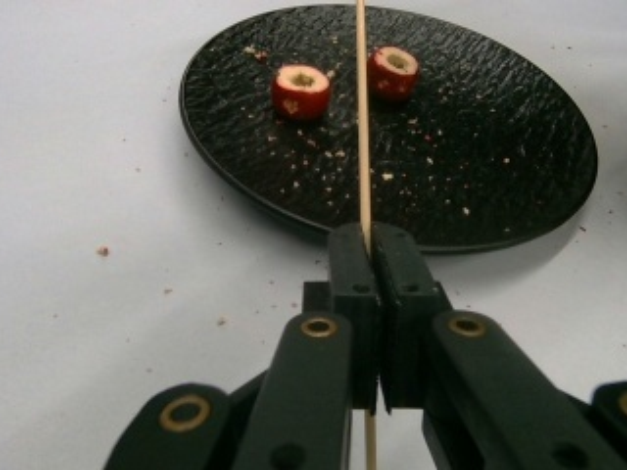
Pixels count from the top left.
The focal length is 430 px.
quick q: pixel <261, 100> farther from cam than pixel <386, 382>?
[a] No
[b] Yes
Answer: b
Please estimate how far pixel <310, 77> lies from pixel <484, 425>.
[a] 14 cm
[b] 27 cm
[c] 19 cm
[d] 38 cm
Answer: c
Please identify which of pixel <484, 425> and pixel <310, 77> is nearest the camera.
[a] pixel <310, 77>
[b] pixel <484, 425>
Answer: b
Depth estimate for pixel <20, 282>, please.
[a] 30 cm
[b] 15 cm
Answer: b
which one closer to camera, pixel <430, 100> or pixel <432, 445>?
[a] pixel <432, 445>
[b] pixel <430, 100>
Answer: a
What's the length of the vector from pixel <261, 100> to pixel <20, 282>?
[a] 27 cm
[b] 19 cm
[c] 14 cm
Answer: c
